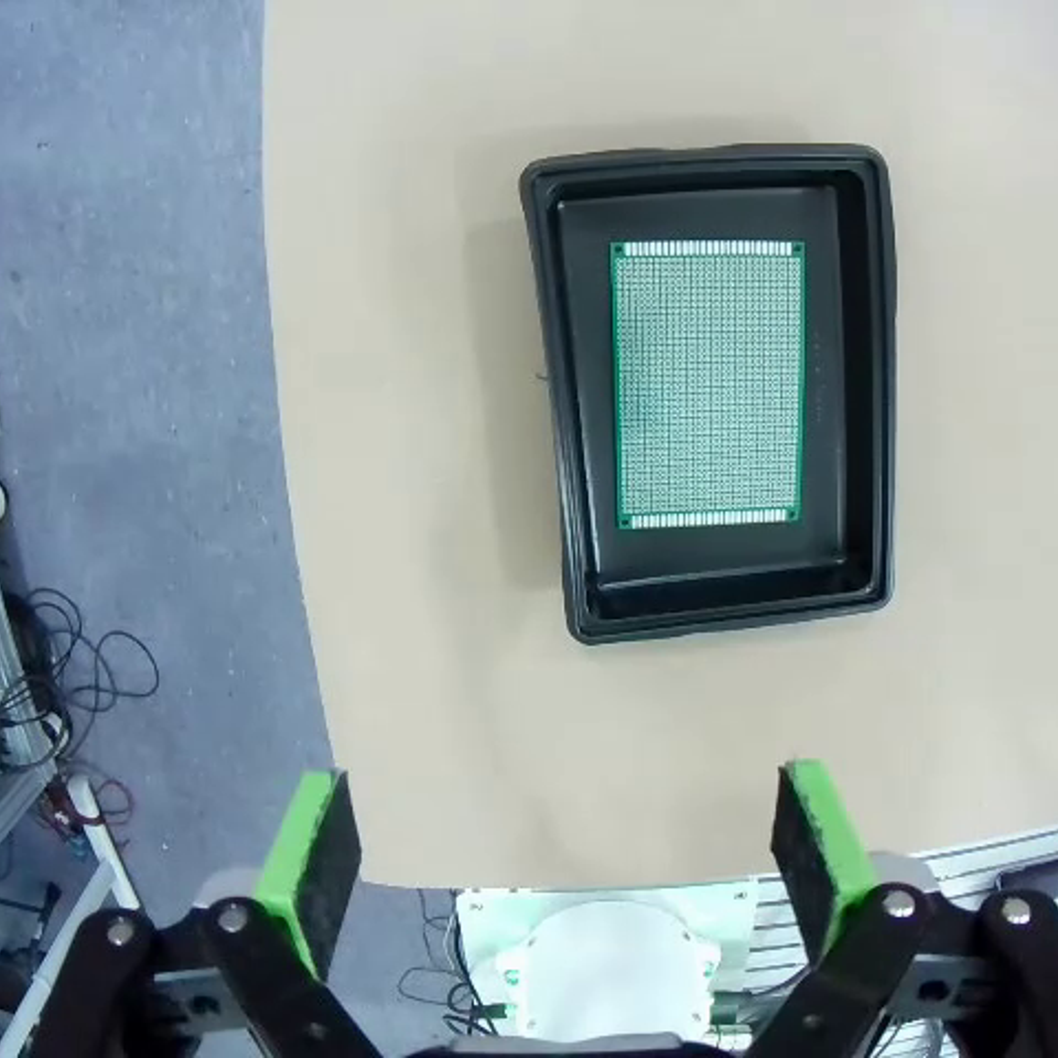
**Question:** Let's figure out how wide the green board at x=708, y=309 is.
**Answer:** Around 0.079 m

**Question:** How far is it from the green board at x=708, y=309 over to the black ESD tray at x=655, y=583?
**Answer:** Around 0.118 m

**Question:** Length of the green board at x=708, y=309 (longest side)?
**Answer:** Around 0.119 m

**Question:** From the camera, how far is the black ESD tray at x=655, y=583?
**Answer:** Around 0.343 m

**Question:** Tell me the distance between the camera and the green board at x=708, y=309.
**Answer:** Around 0.306 m

